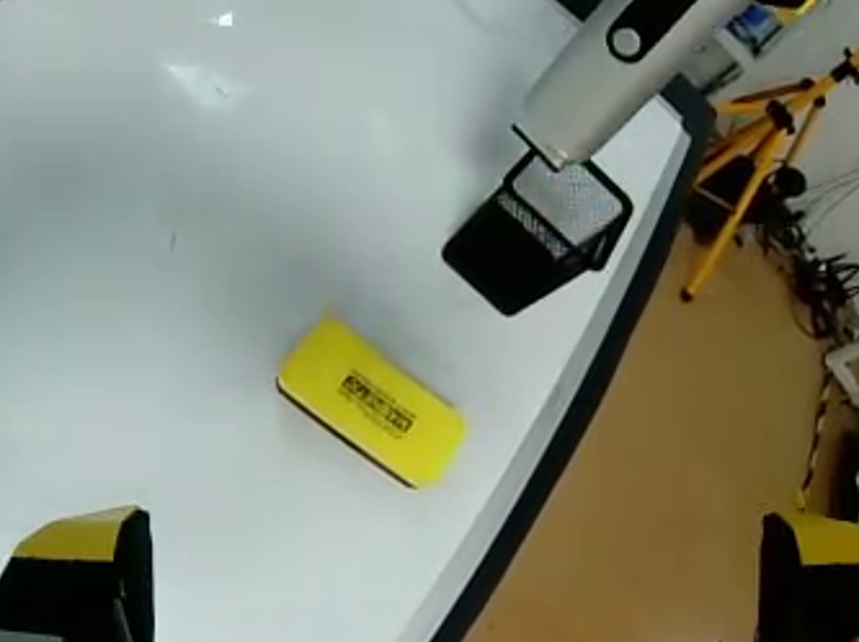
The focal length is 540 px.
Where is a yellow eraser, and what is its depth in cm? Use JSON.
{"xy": [336, 377], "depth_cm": 29.4}
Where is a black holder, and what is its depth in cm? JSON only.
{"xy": [579, 220], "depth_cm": 36.5}
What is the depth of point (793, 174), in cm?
169.0
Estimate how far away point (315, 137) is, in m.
0.380
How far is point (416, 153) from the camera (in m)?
0.415
